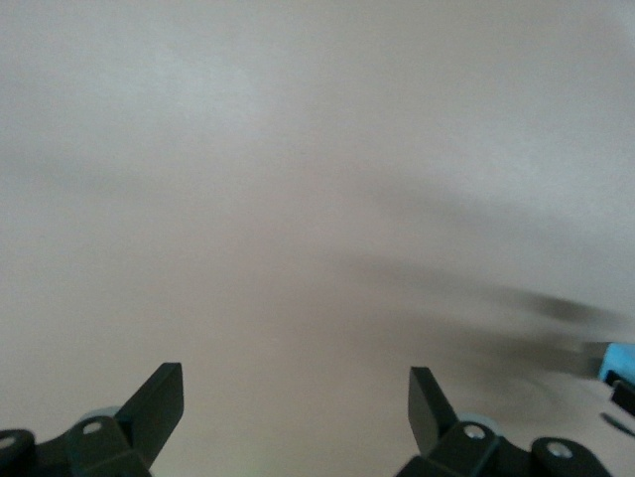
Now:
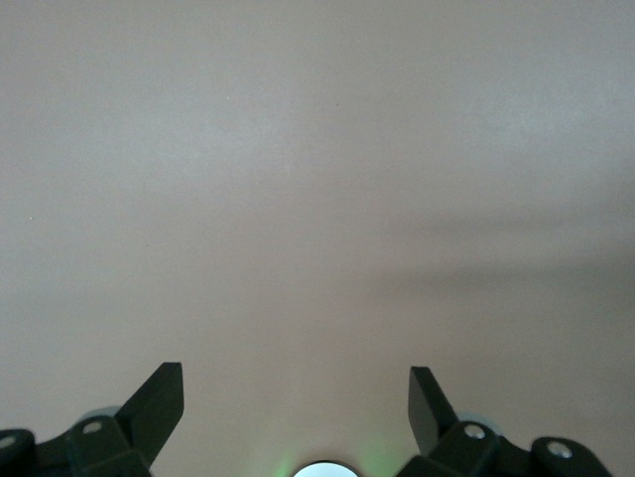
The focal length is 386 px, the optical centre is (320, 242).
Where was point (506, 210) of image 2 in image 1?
[444, 319]
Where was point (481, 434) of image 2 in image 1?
on the gripper
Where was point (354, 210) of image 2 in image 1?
[287, 271]
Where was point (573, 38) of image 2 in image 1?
[571, 169]
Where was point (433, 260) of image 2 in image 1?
[353, 346]
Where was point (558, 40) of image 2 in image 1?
[555, 166]
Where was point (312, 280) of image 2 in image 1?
[219, 328]
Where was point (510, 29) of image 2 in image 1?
[512, 136]
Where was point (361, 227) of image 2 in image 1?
[289, 290]
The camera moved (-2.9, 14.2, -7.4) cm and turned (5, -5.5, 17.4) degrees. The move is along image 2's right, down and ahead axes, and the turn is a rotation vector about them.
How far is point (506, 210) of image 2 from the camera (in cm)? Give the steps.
Same point in image 1: (444, 319)
Lens distortion: small
Corrected for the turn = (444, 319) rotated by (-5, 5.5, -17.4) degrees = (512, 309)
Disparity in y = 309 - 210 = 99 px
Pixels from centre = 309 - 242 = 67 px
Depth = (focal length * move down - pixels from centre * move ahead) / disparity = (386 * 14.2 - 67 * (-7.4)) / 99 = (5481.2 - (-495.8)) / 99 = 5977 / 99 = 60.4 cm
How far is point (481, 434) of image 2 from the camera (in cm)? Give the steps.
Same point in image 1: it moves with the camera, so can't triangulate
Estimated depth ≈ 10.7 cm
